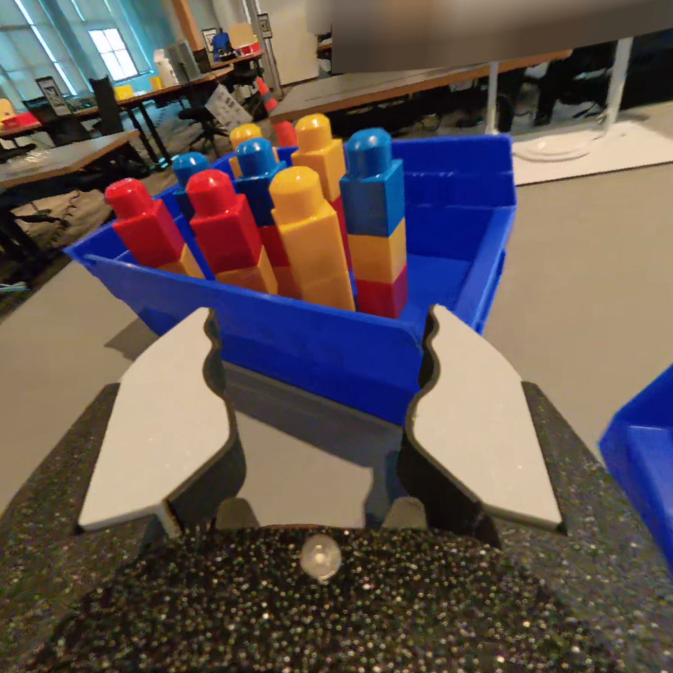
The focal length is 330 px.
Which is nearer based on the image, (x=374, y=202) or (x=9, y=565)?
(x=9, y=565)

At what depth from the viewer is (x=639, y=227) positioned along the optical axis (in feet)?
0.992

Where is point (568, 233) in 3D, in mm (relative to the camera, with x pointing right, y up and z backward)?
(217, 98, -317)

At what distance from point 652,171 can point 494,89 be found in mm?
207

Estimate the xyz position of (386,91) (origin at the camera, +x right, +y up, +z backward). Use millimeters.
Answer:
(204, 1024, -1373)

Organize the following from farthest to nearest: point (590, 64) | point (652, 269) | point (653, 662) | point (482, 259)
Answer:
point (590, 64), point (652, 269), point (482, 259), point (653, 662)

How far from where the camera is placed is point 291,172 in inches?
6.65

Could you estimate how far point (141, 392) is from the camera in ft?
0.270

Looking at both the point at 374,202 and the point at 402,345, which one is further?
the point at 374,202

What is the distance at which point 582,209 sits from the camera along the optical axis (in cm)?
33.9

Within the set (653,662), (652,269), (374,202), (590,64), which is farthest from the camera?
(590,64)

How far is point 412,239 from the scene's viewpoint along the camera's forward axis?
1.070 feet

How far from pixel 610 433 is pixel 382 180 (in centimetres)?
16.8

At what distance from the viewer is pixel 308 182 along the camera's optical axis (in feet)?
0.545

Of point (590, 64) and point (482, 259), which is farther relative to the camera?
point (590, 64)

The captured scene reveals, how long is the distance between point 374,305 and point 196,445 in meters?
0.208

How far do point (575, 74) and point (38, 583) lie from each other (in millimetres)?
2345

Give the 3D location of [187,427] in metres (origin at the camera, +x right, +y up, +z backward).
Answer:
(-0.034, -0.021, -0.074)

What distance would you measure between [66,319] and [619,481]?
1.627 feet

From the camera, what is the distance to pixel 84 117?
326.3 centimetres

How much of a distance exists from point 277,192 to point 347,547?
0.530 feet

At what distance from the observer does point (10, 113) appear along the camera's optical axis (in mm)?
3977

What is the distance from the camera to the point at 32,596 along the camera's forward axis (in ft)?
0.154
